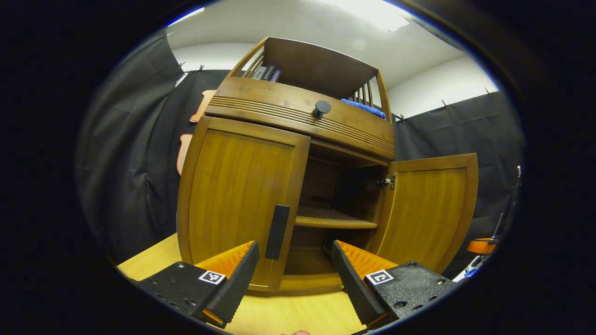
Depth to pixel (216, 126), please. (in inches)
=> Maybe 10.8 in.
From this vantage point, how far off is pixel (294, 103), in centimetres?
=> Depth: 31.4 cm.
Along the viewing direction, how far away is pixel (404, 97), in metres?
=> About 0.942 m from the camera.
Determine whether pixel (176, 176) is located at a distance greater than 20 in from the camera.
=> Yes.
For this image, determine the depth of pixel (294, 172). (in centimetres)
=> About 31.7 cm.
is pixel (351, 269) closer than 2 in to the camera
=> No.
